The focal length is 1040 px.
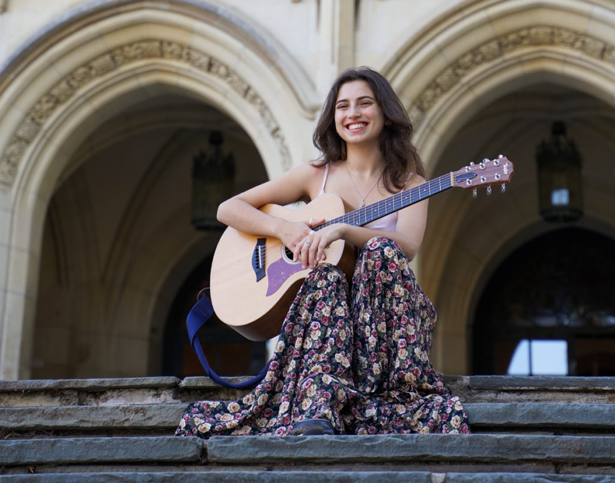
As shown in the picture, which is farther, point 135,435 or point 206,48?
point 206,48

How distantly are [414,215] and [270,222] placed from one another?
492 mm

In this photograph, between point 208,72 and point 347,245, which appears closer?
point 347,245

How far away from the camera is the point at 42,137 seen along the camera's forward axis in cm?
728

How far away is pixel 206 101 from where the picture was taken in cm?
739

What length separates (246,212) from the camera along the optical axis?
366 centimetres

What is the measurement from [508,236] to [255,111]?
3546 mm

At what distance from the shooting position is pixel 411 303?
3.22 meters

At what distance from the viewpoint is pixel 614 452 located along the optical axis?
2695 mm

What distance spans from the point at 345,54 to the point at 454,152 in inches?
89.4

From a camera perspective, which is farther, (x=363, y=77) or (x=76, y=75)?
(x=76, y=75)

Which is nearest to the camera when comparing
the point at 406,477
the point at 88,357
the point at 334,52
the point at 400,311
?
the point at 406,477

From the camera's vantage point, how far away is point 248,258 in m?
3.60

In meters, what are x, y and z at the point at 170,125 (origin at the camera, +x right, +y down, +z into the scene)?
(-1.17, -1.00, 8.91)

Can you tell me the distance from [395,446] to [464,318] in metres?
6.84

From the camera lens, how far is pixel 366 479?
2.55 m

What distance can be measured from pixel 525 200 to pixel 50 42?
14.9 ft

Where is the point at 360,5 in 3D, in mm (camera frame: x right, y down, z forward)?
(346, -1554, 6828)

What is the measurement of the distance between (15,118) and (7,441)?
4.50 m

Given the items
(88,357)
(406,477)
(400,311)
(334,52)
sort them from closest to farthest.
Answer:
1. (406,477)
2. (400,311)
3. (334,52)
4. (88,357)

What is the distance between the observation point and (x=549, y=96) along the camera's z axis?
845 cm

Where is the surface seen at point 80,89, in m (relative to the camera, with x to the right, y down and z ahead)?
(-1.60, -1.07, 7.34)

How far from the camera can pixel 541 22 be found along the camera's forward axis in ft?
21.9
